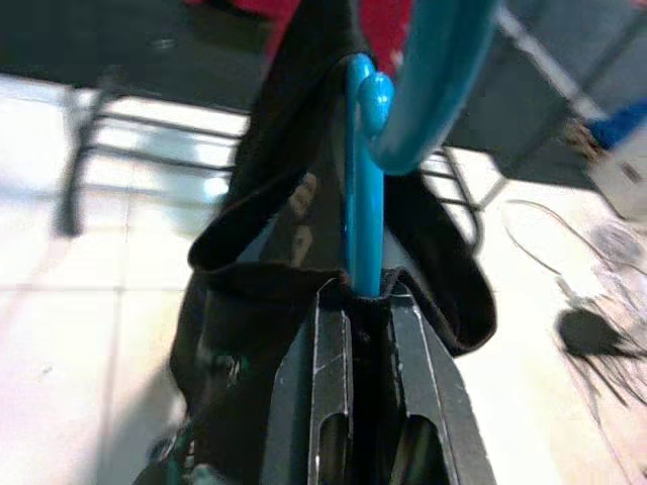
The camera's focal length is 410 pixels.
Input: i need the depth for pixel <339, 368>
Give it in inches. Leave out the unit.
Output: 3
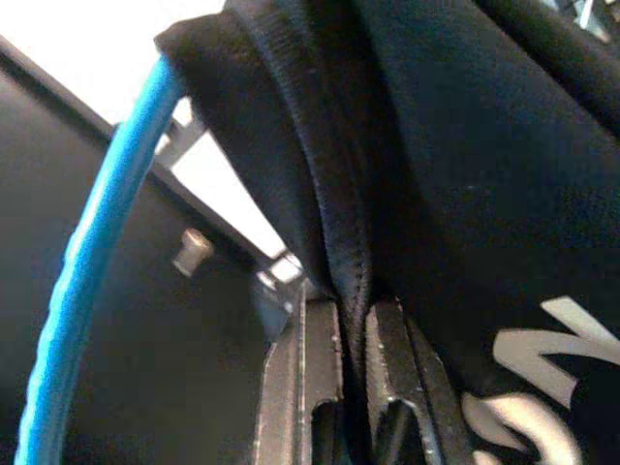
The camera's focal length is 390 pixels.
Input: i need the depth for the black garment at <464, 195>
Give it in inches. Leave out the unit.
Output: 3
